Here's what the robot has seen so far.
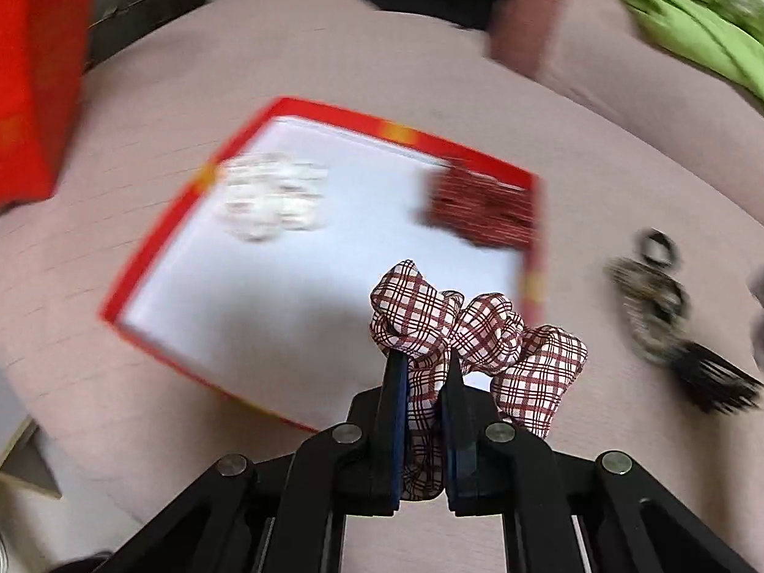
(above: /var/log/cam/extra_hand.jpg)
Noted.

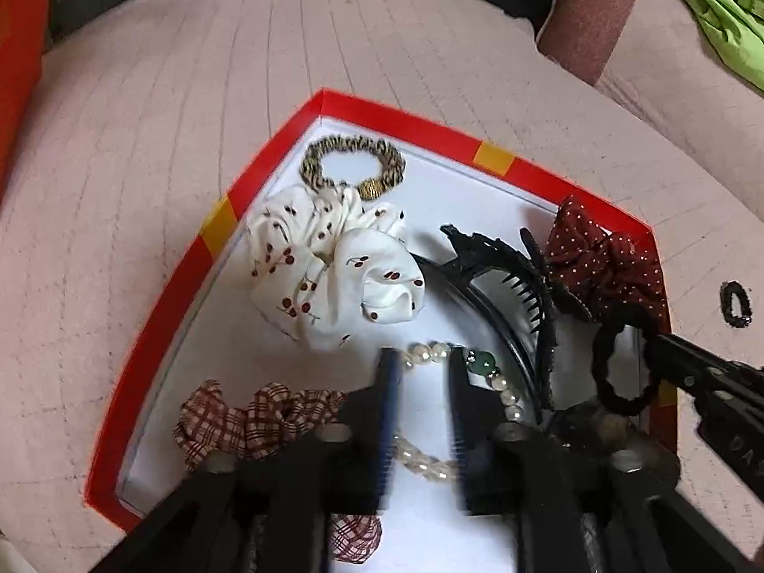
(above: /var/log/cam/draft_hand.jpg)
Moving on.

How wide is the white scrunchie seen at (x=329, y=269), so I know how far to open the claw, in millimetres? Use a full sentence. The span of the white scrunchie seen at (x=329, y=269) from edge to edge is 65 mm.
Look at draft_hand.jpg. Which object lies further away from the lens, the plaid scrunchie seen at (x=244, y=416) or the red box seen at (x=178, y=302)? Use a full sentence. Looking at the plaid scrunchie seen at (x=244, y=416) and the red box seen at (x=178, y=302), the one further back is the red box.
